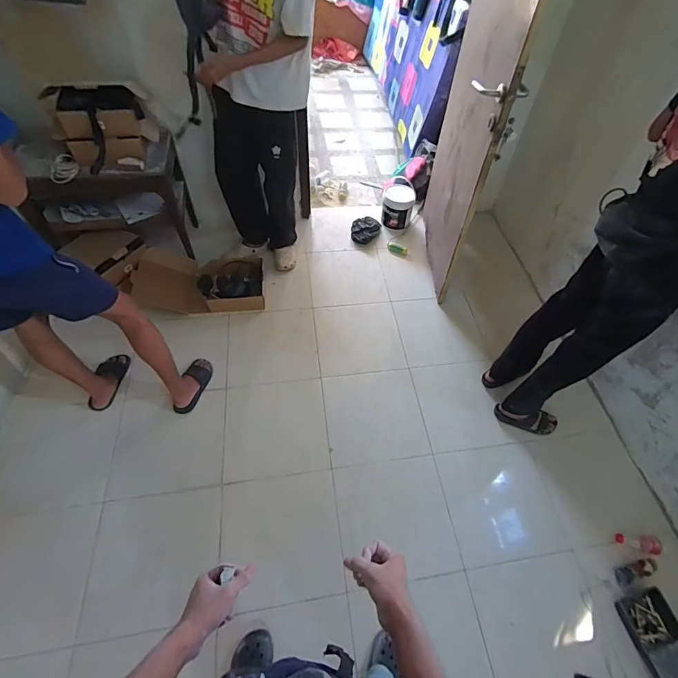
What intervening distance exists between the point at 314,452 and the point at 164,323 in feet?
2.81

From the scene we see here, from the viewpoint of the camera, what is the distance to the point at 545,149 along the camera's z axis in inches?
68.23

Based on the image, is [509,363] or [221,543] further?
[509,363]

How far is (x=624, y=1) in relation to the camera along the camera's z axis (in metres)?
1.28

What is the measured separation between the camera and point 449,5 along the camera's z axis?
2057 millimetres

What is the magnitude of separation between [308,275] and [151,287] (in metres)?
0.70

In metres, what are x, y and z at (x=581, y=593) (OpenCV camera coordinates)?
(0.747, 0.779, 1.205)

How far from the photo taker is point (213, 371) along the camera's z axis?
66.05 inches

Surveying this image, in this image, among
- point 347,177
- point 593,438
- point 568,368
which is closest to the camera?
point 568,368

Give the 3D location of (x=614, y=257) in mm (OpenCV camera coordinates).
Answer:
(755, -225, 1047)

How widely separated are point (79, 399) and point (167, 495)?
0.51m

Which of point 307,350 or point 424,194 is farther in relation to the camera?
point 424,194

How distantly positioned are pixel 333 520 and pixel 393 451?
1.037 ft

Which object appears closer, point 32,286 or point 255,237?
point 32,286

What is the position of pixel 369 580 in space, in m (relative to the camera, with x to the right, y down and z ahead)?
(0.044, 0.338, 0.568)

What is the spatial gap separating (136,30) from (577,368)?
6.327ft

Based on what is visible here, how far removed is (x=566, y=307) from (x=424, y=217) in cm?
111.0

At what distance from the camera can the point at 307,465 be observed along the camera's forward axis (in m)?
1.44

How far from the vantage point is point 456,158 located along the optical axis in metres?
1.63

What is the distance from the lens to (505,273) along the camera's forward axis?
73.95 inches

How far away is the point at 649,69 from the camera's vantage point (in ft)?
3.96

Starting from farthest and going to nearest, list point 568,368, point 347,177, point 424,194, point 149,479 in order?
point 347,177 → point 424,194 → point 149,479 → point 568,368

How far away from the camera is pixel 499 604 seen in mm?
1223
